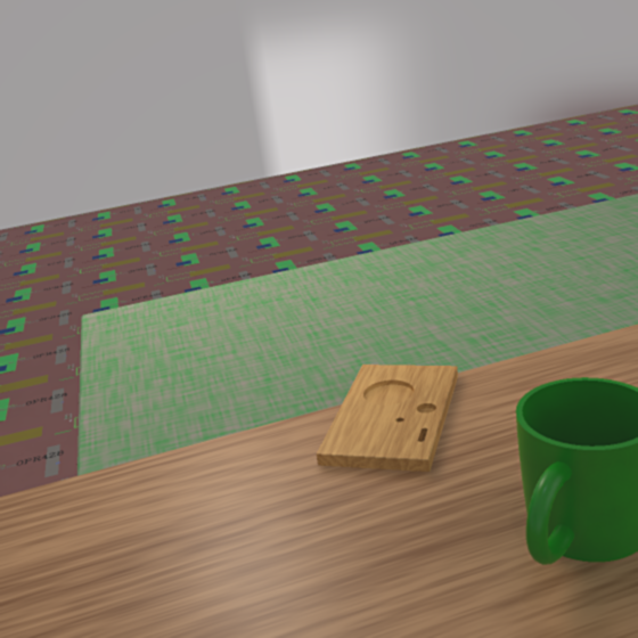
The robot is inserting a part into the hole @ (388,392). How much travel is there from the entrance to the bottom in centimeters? 0.4 centimeters.
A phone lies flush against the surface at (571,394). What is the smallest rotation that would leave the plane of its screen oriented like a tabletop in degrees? 89 deg.
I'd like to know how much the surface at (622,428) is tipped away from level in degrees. 87 deg.
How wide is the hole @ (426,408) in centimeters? 1.3 centimeters.
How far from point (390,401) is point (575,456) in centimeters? 20.5 centimeters.
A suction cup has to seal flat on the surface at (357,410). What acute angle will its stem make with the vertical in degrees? 0 deg.
